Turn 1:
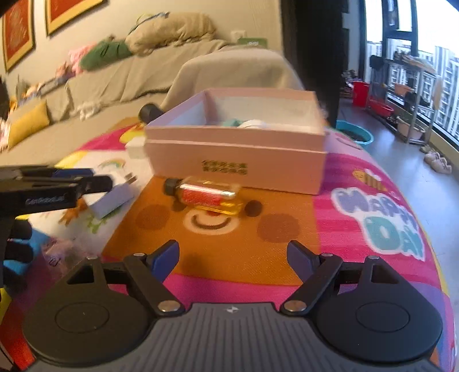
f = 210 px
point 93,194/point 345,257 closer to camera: point 345,257
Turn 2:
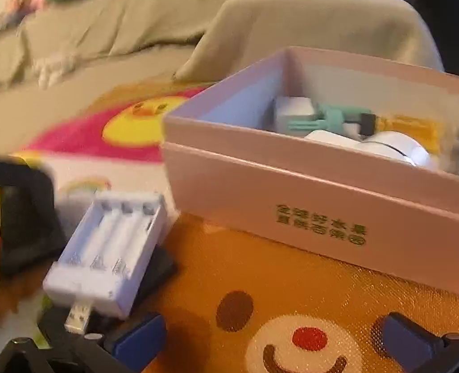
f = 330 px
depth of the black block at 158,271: 0.173 meters
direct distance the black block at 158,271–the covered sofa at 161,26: 1.033 meters
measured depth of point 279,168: 0.162 meters
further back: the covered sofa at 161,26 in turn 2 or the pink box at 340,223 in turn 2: the covered sofa
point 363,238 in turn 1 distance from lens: 0.167 meters
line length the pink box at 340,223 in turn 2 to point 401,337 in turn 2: 0.072 meters
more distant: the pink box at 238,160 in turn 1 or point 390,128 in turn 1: point 390,128 in turn 1
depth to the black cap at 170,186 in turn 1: 0.211 meters
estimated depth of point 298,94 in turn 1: 0.327 meters
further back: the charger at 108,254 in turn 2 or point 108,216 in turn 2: point 108,216 in turn 2
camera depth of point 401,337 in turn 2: 0.095 meters
